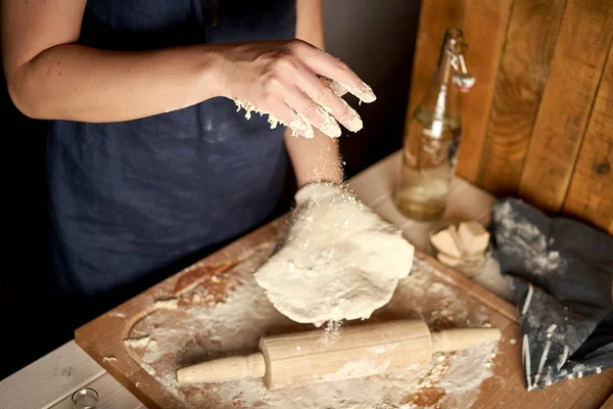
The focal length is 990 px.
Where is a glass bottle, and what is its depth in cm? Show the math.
Position in the image: (433, 136)
Edges: (415, 218), (458, 30)
Apparent span = sqrt((458 - 415)**2 + (218 - 30)**2) = 193 px
Actual span ~ 28.7 cm
Depth = focal length * actual span / apparent span = 990 * 28.7 / 193 = 147.2 cm
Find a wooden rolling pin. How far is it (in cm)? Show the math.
Position in the image: (338, 354)
Edges: (176, 375), (498, 332)
Apparent span = sqrt((498 - 176)**2 + (375 - 332)**2) = 325 px
Actual span ~ 39.4 cm
Depth = focal length * actual span / apparent span = 990 * 39.4 / 325 = 120.0 cm
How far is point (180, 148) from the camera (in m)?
1.33
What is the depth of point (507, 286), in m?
1.39
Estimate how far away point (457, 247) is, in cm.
140.2
